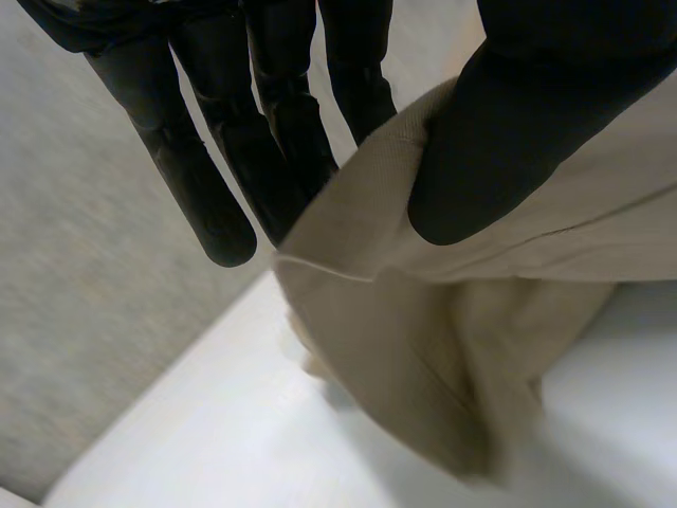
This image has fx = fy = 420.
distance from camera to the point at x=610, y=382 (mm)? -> ~193 mm
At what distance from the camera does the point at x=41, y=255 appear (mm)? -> ~517 mm
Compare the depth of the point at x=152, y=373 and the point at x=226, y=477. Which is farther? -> The point at x=152, y=373
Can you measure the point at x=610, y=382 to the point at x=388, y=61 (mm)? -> ~597 mm
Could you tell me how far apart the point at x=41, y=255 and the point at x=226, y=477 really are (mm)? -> ~389 mm
